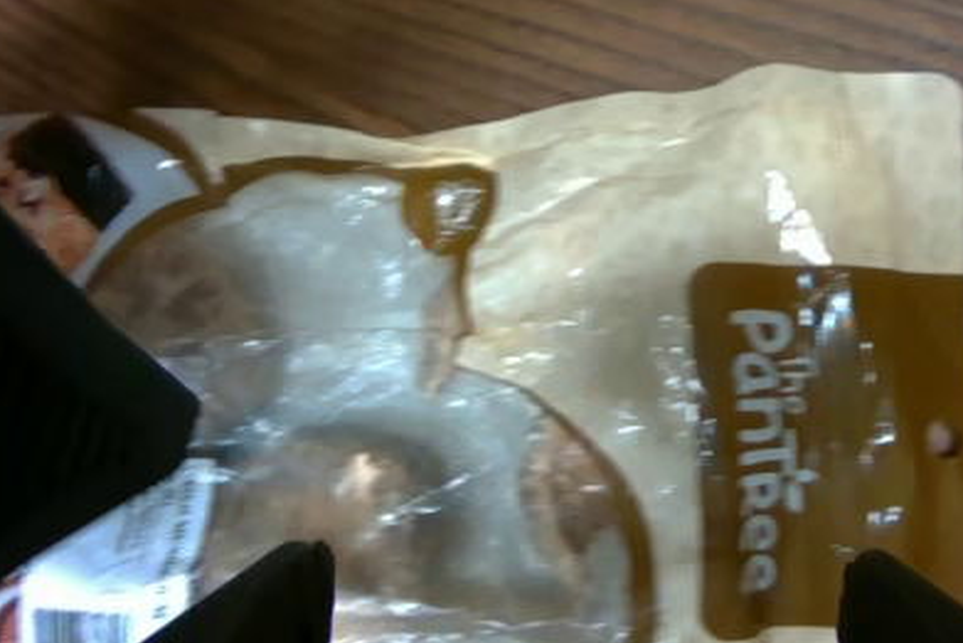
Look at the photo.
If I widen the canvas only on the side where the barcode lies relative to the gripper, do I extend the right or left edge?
Left
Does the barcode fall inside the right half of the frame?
No
